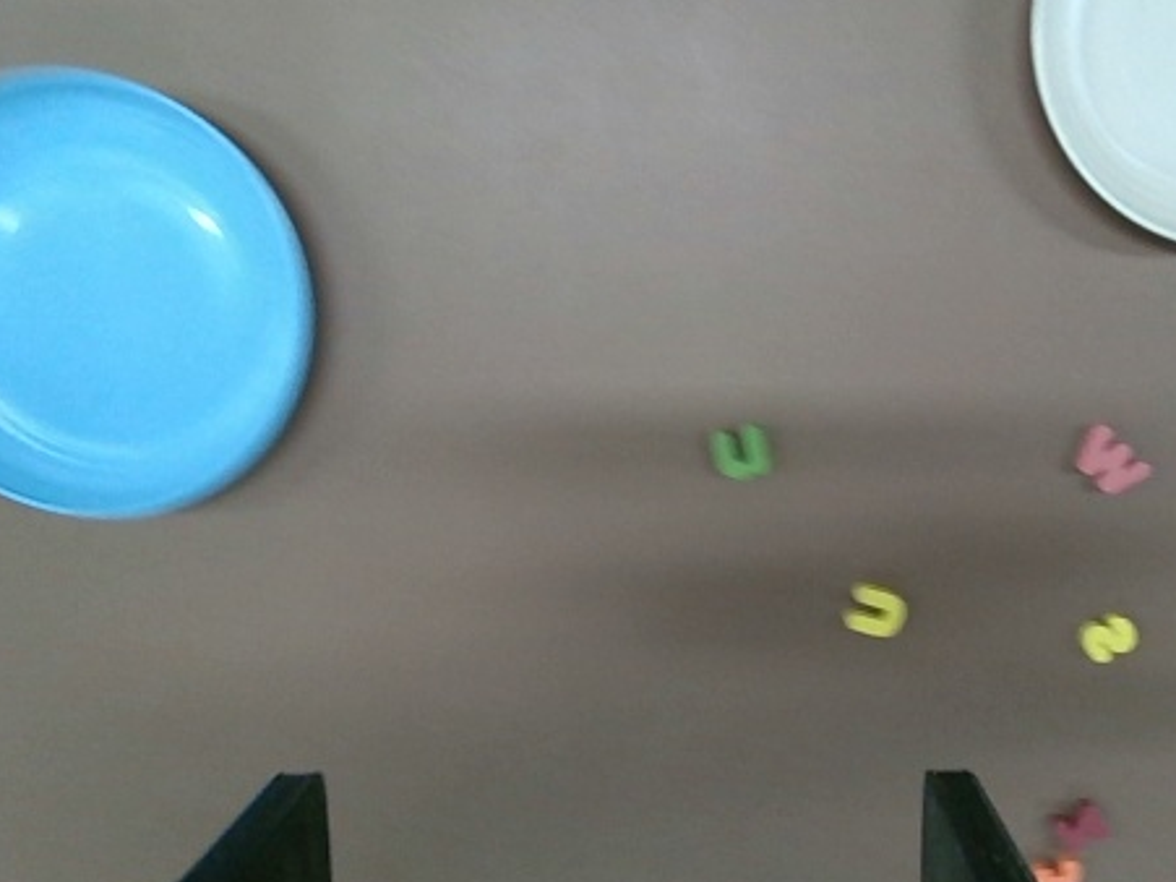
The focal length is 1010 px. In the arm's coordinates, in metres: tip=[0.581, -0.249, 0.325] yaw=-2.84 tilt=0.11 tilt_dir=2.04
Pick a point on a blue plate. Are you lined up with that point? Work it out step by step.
Blue plate: at (84, 288)
Spot straight below the gripper: (657, 406)
Gap right in the image ≈ -0.266 m
Gap up in the image ≈ 0.062 m
Image right, in the arm's axes = (cos(yaw), sin(yaw)) = (cos(-2.84), sin(-2.84)) = (-0.955, -0.297)
Image up, in the arm's axes = (-sin(yaw), cos(yaw)) = (0.297, -0.955)
Move = gap right × image right + gap up × image up = -0.266 × (-0.955, -0.297) + 0.062 × (0.297, -0.955) = (0.272, 0.020) m
Goal = tip + move = (0.581, -0.249) + (0.272, 0.020) = (0.853, -0.229) m
Length of the move = √(0.272² + 0.020²) = 0.273 m
Lined up (within 0.02 m)? 0.273 ≥ 0.02, so no
